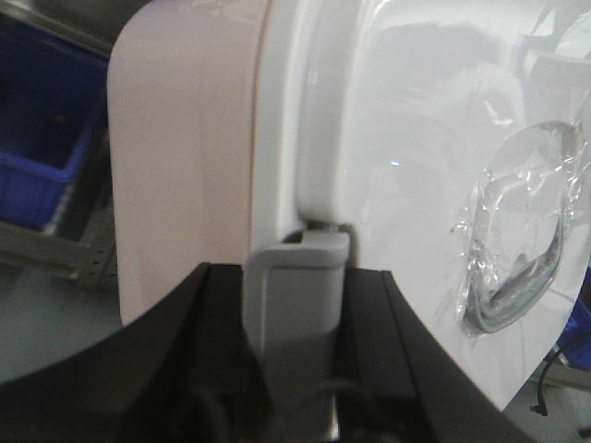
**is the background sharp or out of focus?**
The background is blurry and out of focus.

**What's nearer the camera in this picture, the grey latch clip at (297, 305) or point (541, 175)?**
grey latch clip at (297, 305)

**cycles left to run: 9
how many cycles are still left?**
9 cycles

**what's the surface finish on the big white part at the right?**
smooth and glossy, with reflections

**Point (511, 243) — depth in cm?**
22.3

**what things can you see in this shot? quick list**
white panel, grey block, black gripper fingers, blue bins

